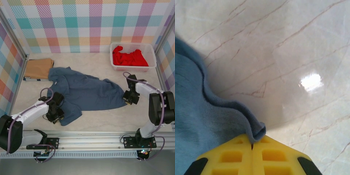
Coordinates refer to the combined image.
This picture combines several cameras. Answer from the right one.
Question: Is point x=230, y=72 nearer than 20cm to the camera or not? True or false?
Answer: true

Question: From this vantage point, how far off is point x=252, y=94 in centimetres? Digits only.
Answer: 8.7

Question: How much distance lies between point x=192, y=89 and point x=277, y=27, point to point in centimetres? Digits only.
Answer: 5.8

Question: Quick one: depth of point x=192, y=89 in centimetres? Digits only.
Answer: 8.0

